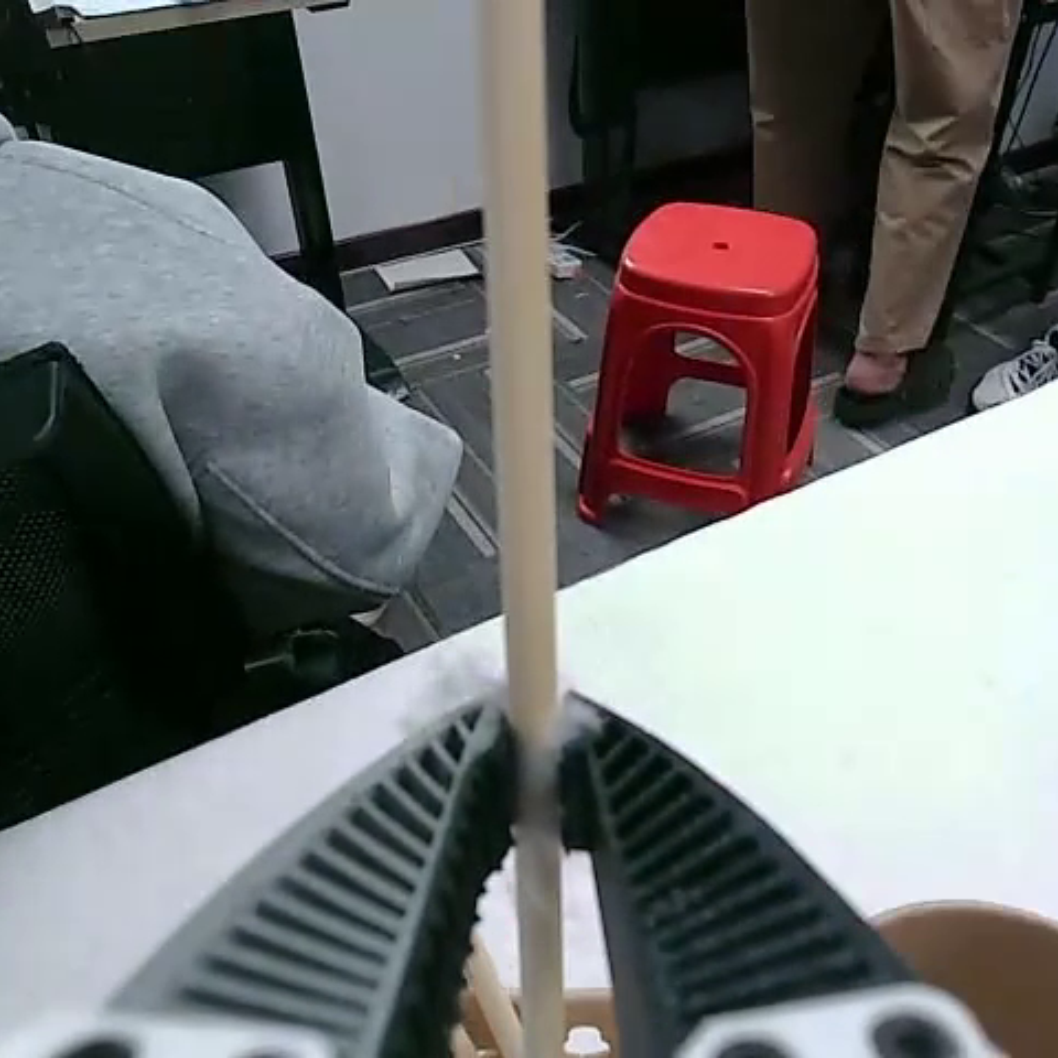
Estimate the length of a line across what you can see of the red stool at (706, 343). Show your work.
Real size ≈ 42.9 cm
Edges: (692, 506), (719, 207)
Apparent size = sqrt((719 - 692)^2 + (506 - 207)^2) = 300 px
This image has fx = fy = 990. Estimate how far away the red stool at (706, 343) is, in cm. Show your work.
Depth = focal length * real size / apparent size = 990 * 42.9 / 300 = 141.6 cm
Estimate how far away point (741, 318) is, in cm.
130.6
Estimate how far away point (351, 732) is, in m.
0.431
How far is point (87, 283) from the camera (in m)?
0.384
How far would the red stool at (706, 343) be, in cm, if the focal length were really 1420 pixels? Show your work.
Depth = focal length * real size / apparent size = 1420 * 42.9 / 300 = 203.1 cm
